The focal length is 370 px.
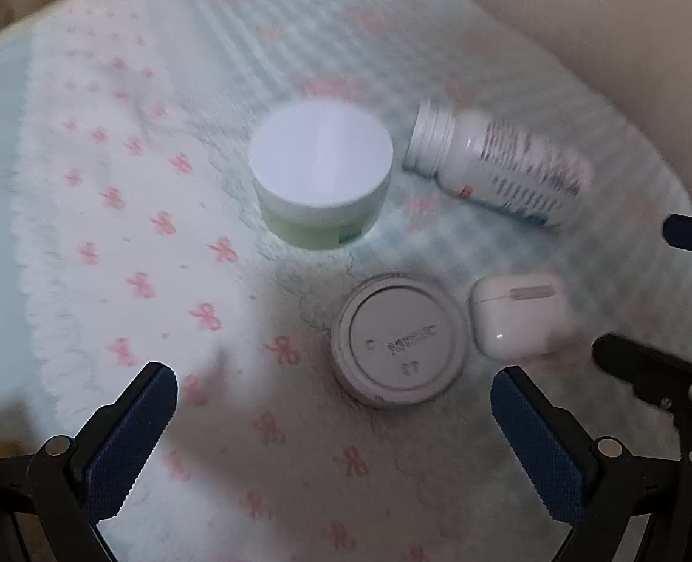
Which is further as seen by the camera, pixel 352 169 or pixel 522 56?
pixel 522 56

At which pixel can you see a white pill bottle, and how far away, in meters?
[503, 169], 0.166 meters

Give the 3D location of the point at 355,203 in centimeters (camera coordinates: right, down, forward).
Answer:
(0.4, -3.1, 15.0)

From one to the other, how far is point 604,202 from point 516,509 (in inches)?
7.52

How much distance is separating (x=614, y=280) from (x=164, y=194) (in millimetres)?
255

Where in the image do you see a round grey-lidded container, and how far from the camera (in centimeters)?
(400, 340), 12.9 centimeters

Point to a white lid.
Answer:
[319,173]

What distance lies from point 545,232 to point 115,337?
8.84 inches

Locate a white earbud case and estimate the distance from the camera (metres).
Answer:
[520,315], 0.156 metres

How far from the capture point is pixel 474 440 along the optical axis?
14.1 centimetres

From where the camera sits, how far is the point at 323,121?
0.158m

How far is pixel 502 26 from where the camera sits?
29.1 centimetres

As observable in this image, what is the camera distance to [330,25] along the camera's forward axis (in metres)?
0.250

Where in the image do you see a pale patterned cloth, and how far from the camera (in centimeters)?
(141, 205), 17.3 centimeters

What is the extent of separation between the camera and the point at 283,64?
224 mm

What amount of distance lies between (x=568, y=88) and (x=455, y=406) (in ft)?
0.940

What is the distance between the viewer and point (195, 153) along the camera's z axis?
0.188 meters

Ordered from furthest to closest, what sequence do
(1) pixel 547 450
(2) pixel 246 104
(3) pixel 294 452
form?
1. (2) pixel 246 104
2. (3) pixel 294 452
3. (1) pixel 547 450

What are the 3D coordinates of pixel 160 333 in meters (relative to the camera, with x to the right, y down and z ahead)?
(-0.081, 0.024, 0.149)

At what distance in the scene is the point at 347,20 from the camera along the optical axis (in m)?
0.255

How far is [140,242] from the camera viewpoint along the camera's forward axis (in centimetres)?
16.5

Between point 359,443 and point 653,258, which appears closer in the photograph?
point 359,443
